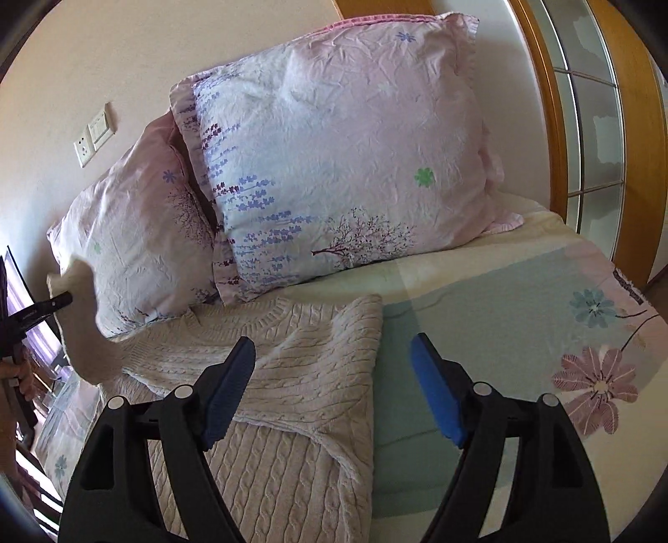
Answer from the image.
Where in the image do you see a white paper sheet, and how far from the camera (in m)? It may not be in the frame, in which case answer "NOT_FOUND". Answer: NOT_FOUND
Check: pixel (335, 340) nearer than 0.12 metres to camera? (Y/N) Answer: N
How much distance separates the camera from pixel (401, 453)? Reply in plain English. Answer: The camera is 0.139 metres from pixel (401, 453).
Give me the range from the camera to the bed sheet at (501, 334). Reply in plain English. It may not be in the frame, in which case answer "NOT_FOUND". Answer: Close to 0.180 metres.
